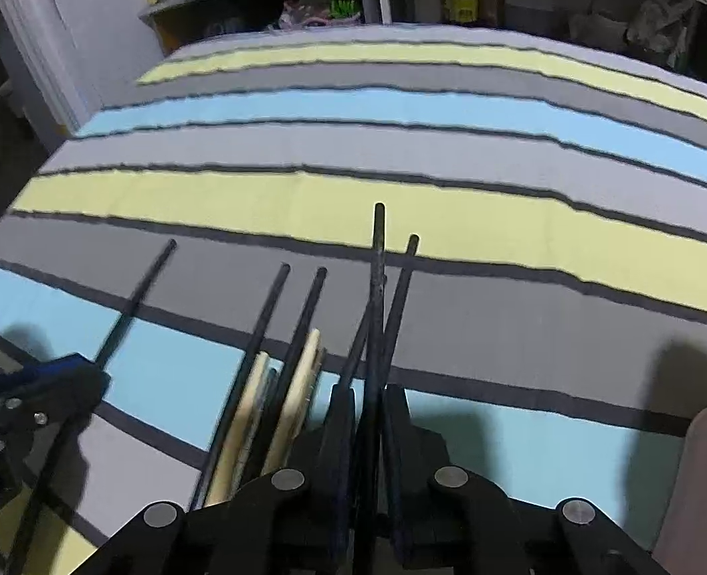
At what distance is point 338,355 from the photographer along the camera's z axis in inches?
6.04

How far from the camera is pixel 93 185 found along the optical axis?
0.867 feet

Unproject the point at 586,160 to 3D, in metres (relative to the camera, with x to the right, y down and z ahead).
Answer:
(0.132, -0.073, 0.199)

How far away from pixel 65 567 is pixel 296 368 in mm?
139

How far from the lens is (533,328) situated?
14.5cm

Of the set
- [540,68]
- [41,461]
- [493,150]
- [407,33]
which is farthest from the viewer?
[407,33]

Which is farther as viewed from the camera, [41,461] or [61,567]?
[41,461]

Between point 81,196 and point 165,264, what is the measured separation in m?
0.138

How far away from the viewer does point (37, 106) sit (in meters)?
1.268

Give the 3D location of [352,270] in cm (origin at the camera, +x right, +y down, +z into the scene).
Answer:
(-0.1, -0.7, 17.6)

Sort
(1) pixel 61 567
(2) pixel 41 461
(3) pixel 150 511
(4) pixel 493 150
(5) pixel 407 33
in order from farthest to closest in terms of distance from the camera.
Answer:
(5) pixel 407 33, (4) pixel 493 150, (2) pixel 41 461, (1) pixel 61 567, (3) pixel 150 511

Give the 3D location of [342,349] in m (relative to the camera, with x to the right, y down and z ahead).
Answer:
(-0.004, 0.023, 0.155)

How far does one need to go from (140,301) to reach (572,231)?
21.0cm

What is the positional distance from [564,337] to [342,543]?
115mm

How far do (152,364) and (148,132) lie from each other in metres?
0.226

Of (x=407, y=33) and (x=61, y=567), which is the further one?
(x=407, y=33)

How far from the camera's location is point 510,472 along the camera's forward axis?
0.117m

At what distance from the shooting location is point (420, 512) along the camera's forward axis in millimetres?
71

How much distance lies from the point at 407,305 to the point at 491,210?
0.066 metres

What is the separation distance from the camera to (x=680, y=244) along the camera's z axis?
0.512 ft

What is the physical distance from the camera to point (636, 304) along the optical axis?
0.143 meters

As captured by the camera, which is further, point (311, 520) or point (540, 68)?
point (540, 68)

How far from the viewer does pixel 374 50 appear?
0.322 m
